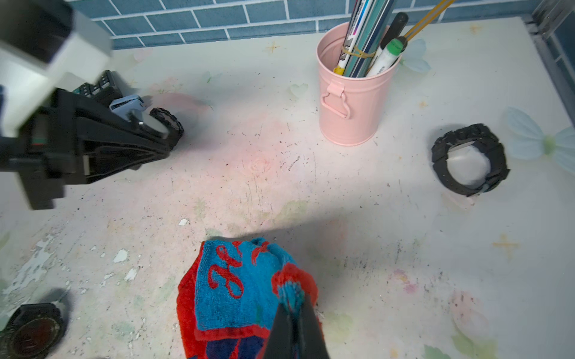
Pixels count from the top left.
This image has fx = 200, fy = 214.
1. Less than 30 cm between the lens and the surface at <112, 144>?
A) Yes
B) No
A) Yes
2. Is it the case that the surface at <202, 180> is closer to the camera than the surface at <394, 337>?
A) Yes
B) No
B) No
3. what is distance of the surface at <514, 340> to the camera
A) 20.5 cm
B) 39.0 cm
A) 20.5 cm
